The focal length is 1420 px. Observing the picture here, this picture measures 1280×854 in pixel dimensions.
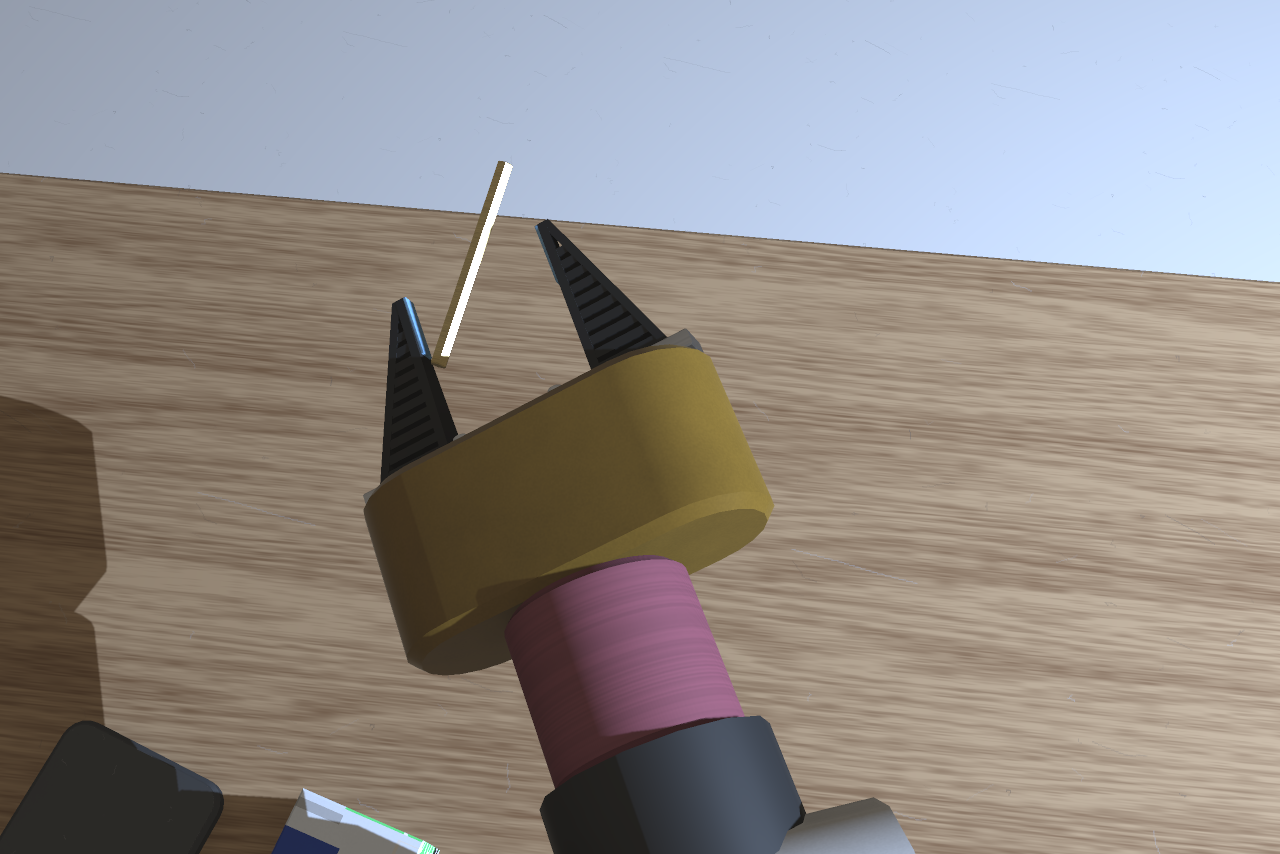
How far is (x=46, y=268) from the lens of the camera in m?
0.643

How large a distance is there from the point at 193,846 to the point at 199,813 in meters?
0.012

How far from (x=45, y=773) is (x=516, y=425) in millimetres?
267

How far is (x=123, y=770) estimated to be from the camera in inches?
21.82

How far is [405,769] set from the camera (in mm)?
561

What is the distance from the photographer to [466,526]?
0.426 metres

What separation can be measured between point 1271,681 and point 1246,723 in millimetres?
21

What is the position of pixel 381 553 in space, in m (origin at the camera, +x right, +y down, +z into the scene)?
(-0.080, 0.039, 0.442)

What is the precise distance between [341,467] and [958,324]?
0.276m

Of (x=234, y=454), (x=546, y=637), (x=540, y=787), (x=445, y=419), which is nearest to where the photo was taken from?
(x=546, y=637)

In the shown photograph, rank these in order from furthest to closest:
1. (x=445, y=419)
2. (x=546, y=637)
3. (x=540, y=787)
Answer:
(x=540, y=787), (x=445, y=419), (x=546, y=637)

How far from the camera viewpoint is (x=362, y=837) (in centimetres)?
51.4

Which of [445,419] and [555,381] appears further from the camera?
[555,381]

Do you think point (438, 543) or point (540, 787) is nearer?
point (438, 543)

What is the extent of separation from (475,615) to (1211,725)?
1.042 ft

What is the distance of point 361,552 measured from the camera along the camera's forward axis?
23.38 inches

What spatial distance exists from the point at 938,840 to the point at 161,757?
304 millimetres

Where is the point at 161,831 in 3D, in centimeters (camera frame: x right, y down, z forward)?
(-18.3, 15.5, 54.6)

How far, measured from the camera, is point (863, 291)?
2.084 feet

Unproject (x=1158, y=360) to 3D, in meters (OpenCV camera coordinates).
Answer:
(0.226, -0.029, 0.622)

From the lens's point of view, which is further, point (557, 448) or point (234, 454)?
point (234, 454)

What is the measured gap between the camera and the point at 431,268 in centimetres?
64.2

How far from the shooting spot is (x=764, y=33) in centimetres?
151.9
